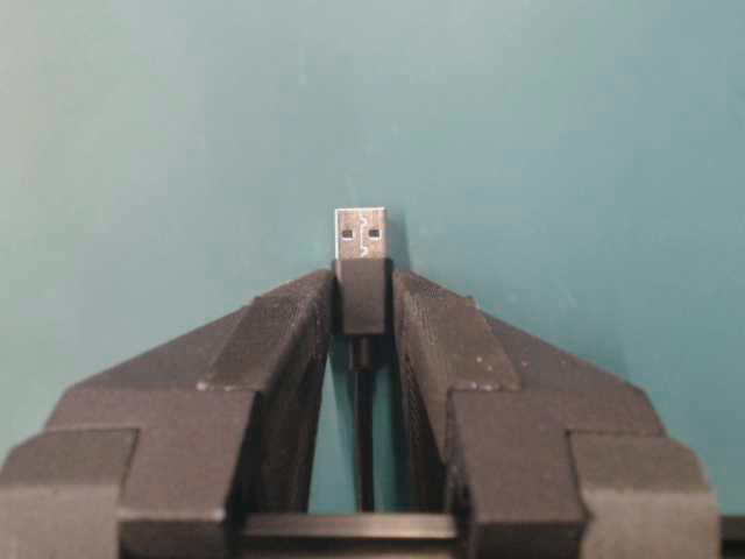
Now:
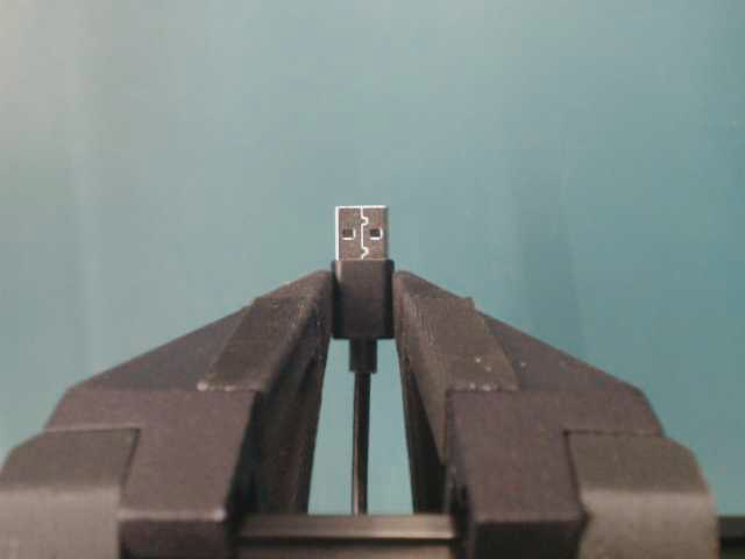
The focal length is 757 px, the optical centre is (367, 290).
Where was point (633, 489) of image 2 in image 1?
on the gripper
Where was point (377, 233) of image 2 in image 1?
moved
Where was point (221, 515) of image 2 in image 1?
on the gripper
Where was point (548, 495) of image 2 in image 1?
on the gripper
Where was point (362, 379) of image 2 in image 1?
moved
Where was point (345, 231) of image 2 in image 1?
moved
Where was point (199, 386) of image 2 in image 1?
on the gripper
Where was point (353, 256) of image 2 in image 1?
moved
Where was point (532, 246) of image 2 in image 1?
out of view
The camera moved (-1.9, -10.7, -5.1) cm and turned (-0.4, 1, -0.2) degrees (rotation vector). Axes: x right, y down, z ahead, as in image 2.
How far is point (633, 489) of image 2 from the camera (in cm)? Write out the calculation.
Match in image 1: it moves with the camera, so can't triangulate
Depth by eye ≈ 6.6 cm
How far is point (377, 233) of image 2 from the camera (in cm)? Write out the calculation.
Match in image 1: it moved, so can't triangulate
Depth by eye ≈ 16.0 cm
